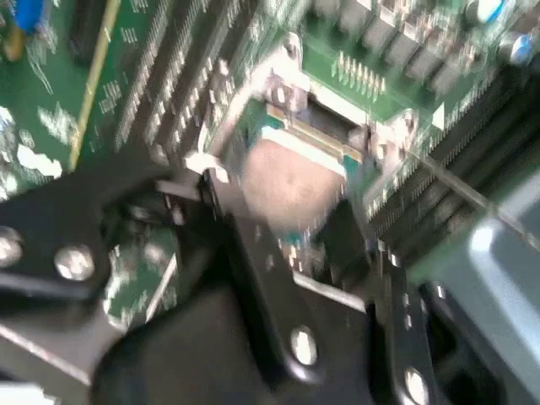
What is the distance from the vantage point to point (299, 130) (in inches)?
5.37

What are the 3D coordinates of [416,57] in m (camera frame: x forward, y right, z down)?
(0.118, 0.052, -0.051)

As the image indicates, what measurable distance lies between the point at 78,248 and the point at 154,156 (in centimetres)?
4.7

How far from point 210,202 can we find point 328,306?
45 millimetres

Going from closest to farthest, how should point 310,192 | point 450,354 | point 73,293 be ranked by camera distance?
point 73,293
point 450,354
point 310,192

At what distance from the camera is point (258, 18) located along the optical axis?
11.7 centimetres

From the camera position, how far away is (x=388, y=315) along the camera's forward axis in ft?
0.278

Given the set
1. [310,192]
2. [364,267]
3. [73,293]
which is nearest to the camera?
[73,293]

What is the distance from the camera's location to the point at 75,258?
0.199 feet

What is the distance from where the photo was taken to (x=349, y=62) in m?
0.124

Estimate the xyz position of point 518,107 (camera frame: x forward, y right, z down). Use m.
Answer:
(0.129, 0.098, -0.036)

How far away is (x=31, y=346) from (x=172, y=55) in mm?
105

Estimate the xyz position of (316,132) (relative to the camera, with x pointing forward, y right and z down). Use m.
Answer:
(0.137, 0.020, -0.028)

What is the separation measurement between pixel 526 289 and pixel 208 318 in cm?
13.4

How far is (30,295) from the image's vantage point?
55 millimetres

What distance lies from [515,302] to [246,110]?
0.436ft

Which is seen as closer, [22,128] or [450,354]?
[450,354]

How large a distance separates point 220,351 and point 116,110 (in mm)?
112

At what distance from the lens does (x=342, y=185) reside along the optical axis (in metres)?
0.141

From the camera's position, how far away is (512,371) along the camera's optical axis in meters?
0.089

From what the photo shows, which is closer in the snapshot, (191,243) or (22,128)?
(191,243)

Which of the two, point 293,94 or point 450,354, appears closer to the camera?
point 450,354

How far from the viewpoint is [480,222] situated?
159mm
